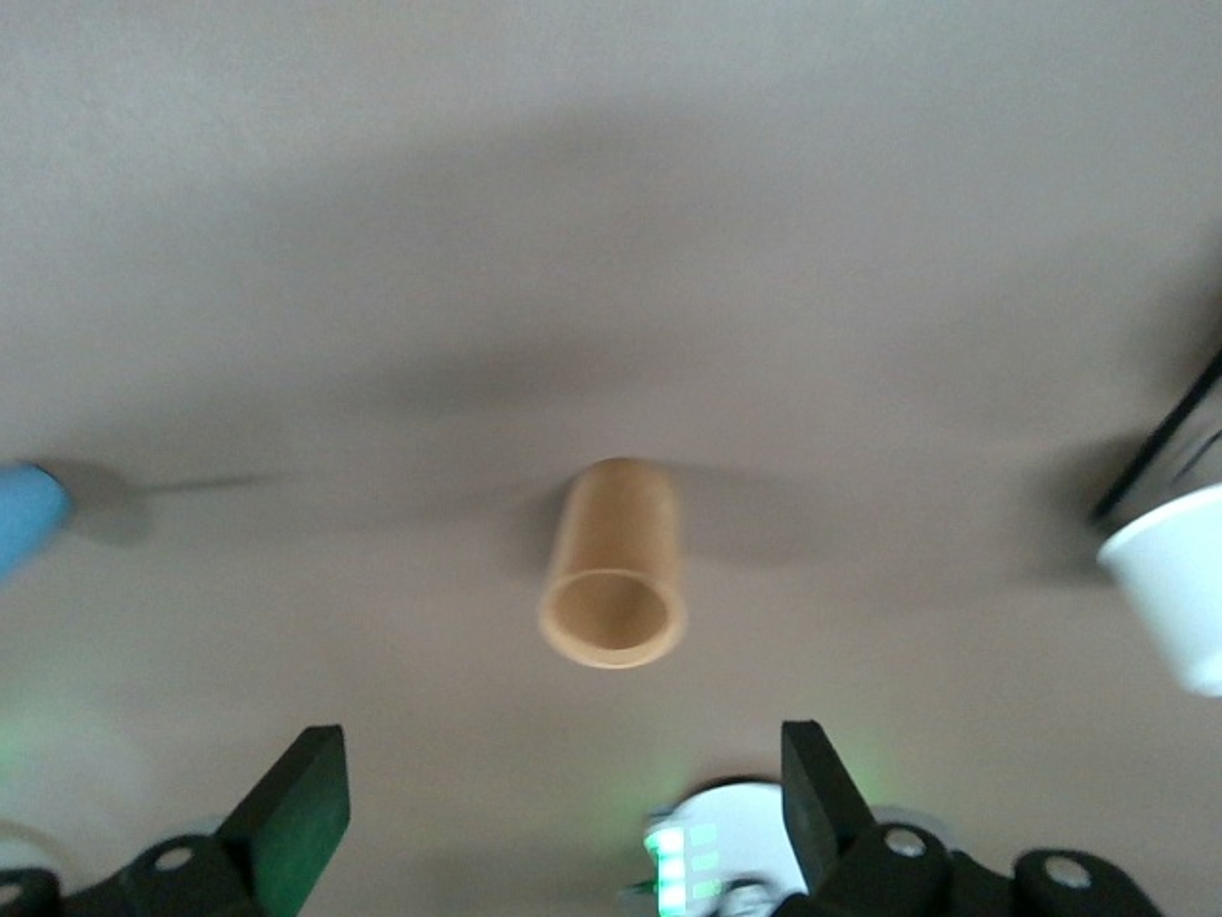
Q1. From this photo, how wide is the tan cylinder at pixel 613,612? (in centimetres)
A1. The tan cylinder at pixel 613,612: about 7.9 cm.

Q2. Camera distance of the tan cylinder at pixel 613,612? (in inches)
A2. Roughly 19.4 in from the viewpoint.

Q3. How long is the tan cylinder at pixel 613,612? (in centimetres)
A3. It's 14.4 cm long.

